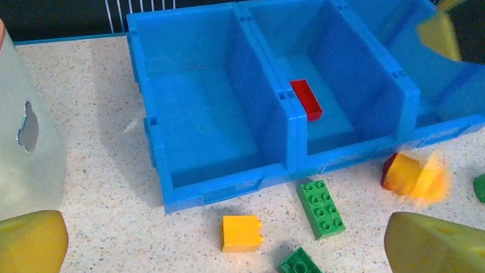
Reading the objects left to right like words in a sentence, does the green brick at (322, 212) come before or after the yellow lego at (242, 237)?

after

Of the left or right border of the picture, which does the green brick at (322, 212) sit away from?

left

